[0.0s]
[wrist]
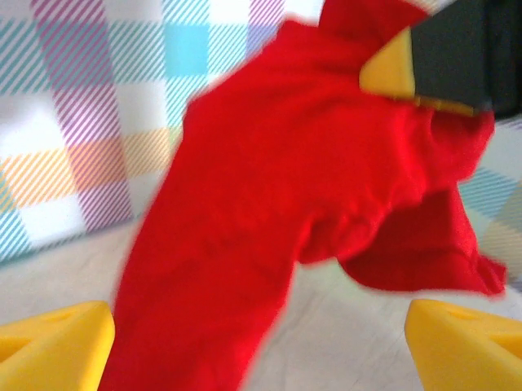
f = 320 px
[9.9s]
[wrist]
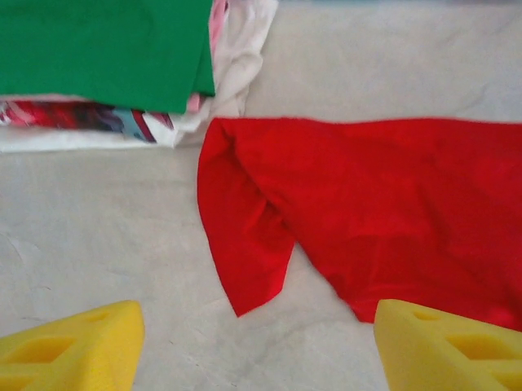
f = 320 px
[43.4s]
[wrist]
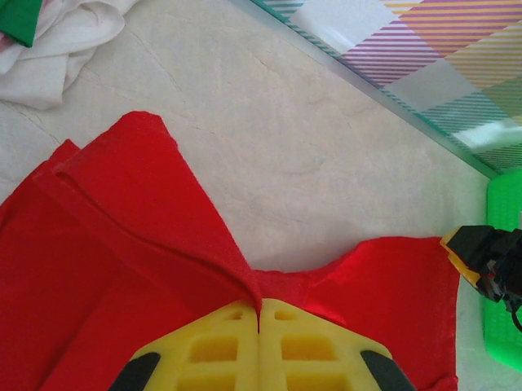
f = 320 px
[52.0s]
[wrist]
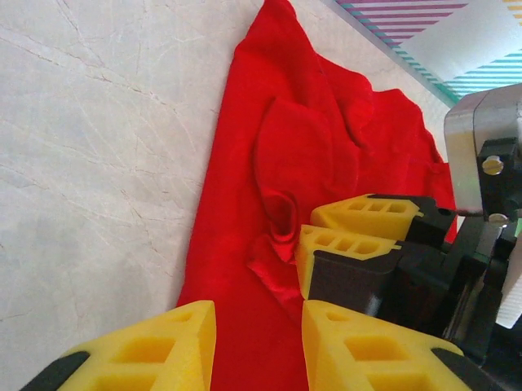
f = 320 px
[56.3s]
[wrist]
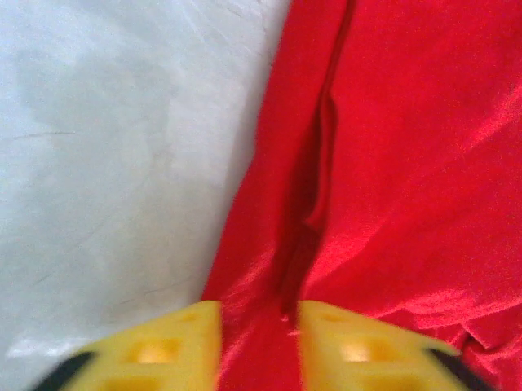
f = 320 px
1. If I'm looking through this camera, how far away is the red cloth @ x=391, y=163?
107mm
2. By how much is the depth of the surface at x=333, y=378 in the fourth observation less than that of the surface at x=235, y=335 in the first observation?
94mm
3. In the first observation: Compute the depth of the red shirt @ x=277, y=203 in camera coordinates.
164mm
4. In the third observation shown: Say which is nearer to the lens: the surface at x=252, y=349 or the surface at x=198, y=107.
the surface at x=252, y=349
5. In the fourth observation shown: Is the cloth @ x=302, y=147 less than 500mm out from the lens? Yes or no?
yes
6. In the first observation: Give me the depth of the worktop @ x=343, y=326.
477mm
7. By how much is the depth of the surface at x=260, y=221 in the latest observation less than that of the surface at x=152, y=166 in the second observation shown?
216mm
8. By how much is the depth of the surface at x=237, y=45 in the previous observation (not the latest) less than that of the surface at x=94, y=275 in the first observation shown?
296mm
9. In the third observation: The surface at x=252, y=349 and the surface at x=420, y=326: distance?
447mm
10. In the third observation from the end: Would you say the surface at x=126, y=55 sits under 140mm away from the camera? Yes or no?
no
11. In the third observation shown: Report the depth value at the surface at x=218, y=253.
110mm
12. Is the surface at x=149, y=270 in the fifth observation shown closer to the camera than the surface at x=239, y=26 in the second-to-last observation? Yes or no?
yes
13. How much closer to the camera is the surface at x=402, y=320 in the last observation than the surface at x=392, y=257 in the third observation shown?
287mm
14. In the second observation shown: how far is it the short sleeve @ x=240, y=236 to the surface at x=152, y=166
112mm
